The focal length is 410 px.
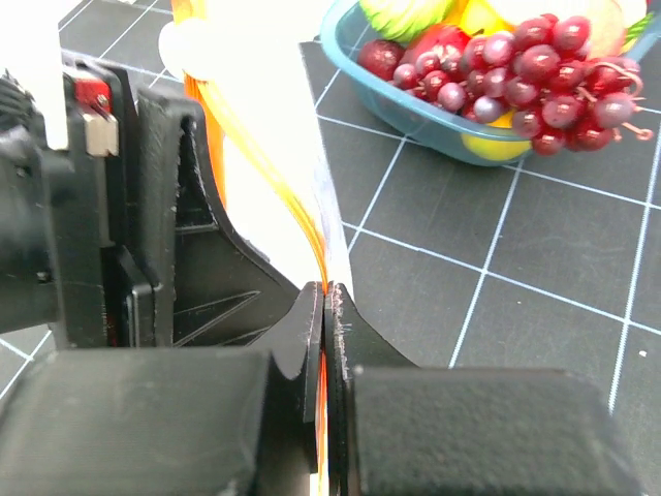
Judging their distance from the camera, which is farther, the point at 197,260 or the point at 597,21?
the point at 597,21

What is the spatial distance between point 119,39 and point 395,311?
51.2 centimetres

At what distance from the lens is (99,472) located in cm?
2.8

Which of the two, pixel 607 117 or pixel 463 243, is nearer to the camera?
pixel 607 117

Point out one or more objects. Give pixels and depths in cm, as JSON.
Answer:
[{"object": "teal tub", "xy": [406, 98], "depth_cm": 31.2}]

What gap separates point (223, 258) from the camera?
0.138 m

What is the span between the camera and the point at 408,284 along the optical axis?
0.326m

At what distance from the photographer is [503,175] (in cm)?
36.1

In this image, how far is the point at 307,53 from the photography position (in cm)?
47.0

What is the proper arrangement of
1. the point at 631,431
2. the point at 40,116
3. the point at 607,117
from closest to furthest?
the point at 40,116 < the point at 607,117 < the point at 631,431

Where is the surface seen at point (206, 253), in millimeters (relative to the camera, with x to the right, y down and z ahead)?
(-41, 2, 131)

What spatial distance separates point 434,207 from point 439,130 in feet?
0.213

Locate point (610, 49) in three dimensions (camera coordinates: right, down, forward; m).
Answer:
(0.211, -0.150, 0.303)

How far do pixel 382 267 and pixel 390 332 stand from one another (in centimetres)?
5.5

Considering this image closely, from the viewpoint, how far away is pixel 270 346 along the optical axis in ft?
0.286

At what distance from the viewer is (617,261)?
0.312m

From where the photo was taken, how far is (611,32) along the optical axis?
30.4cm

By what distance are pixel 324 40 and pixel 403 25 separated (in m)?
0.070
